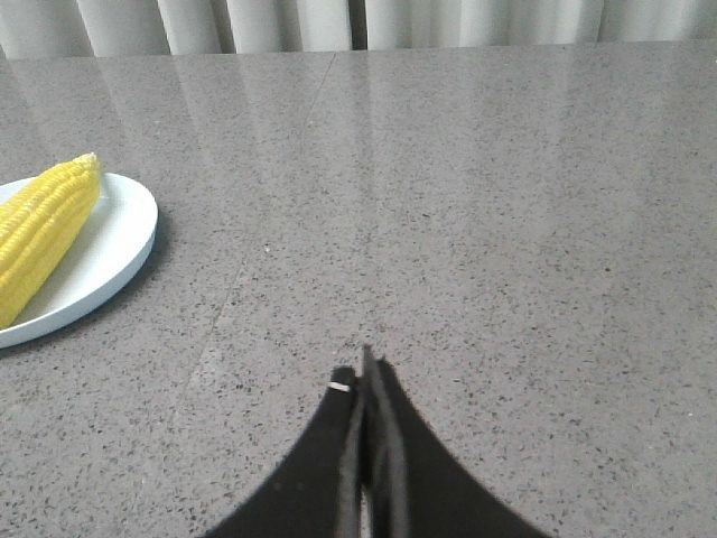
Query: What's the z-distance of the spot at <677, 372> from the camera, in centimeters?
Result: about 28.1 cm
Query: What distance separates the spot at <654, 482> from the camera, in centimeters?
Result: about 23.8 cm
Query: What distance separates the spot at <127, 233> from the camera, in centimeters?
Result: about 40.5 cm
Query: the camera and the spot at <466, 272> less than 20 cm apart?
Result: nope
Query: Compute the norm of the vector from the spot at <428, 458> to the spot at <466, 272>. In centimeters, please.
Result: about 28.0 cm
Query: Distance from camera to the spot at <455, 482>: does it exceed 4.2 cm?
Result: yep
